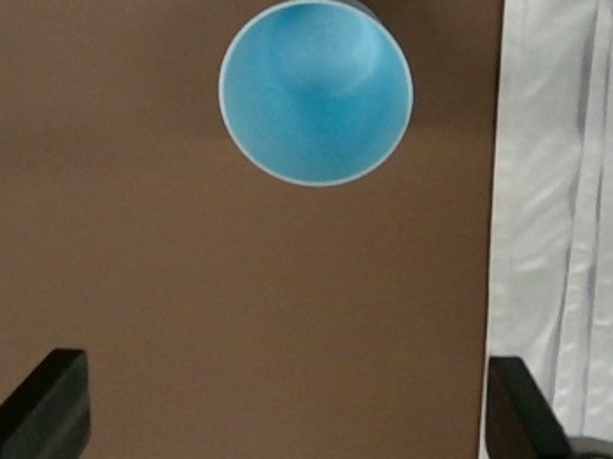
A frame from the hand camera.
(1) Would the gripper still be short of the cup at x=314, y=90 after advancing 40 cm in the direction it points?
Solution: no
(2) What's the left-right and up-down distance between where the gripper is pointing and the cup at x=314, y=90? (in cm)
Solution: 0 cm to the right and 7 cm up to line up with the cup at x=314, y=90.
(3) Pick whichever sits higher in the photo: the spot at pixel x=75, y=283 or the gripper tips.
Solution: The spot at pixel x=75, y=283 is higher in the photo.
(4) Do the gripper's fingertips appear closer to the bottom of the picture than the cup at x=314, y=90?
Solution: Yes.
